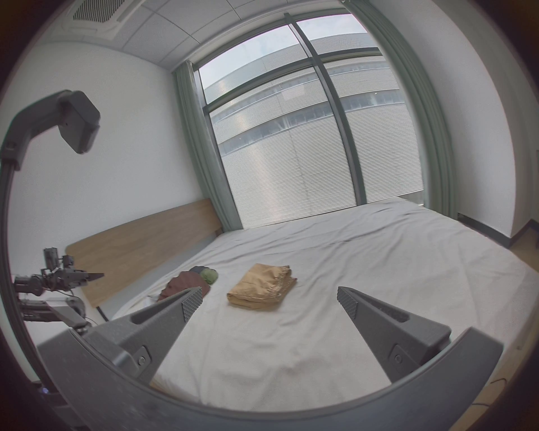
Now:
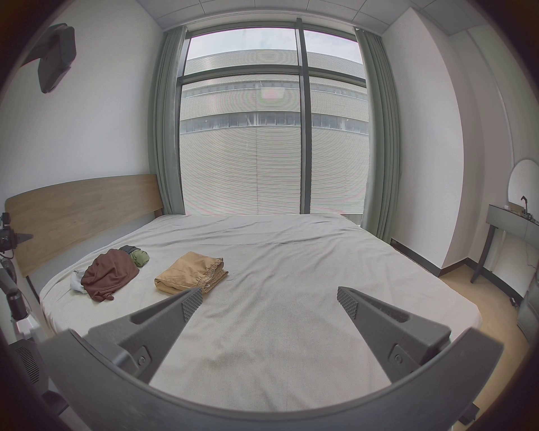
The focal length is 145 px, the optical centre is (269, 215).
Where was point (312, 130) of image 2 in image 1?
[346, 115]
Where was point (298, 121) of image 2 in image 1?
[329, 110]
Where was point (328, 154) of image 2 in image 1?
[369, 134]
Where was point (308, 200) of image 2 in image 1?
[362, 188]
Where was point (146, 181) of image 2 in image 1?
[202, 206]
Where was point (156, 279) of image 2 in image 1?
[228, 294]
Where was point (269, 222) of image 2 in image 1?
[327, 221]
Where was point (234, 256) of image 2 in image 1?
[300, 262]
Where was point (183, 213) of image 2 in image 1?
[241, 227]
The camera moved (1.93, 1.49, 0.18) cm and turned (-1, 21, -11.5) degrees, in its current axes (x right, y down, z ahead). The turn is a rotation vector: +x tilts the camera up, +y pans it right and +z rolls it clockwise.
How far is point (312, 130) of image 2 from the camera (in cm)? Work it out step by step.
Same point in image 1: (346, 115)
Lens distortion: too large to triangulate
Depth by eye ≈ 133.2 cm
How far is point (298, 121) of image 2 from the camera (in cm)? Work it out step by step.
Same point in image 1: (329, 110)
Lens distortion: too large to triangulate
Depth by eye ≈ 139.8 cm
